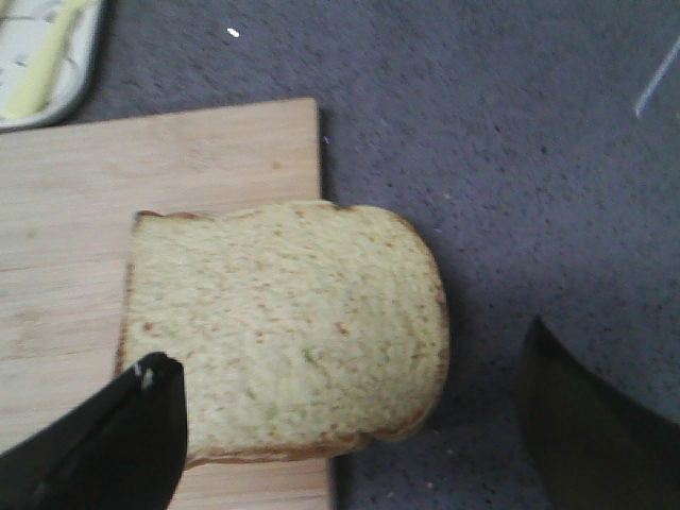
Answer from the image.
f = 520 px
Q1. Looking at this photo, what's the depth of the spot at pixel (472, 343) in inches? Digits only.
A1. 9.9

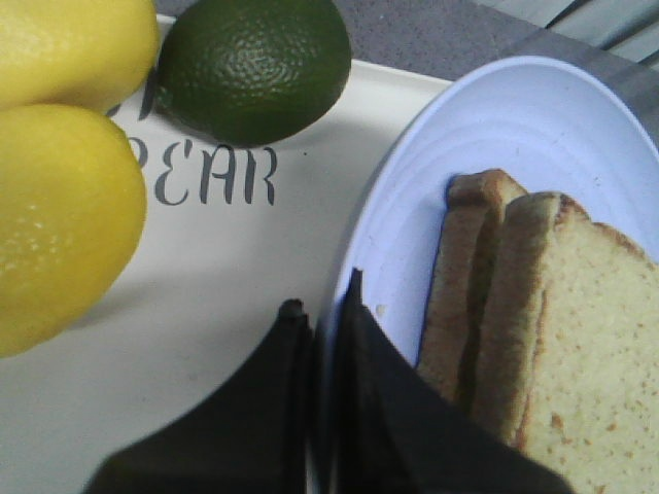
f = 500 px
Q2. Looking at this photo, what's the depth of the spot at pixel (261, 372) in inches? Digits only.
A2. 3.4

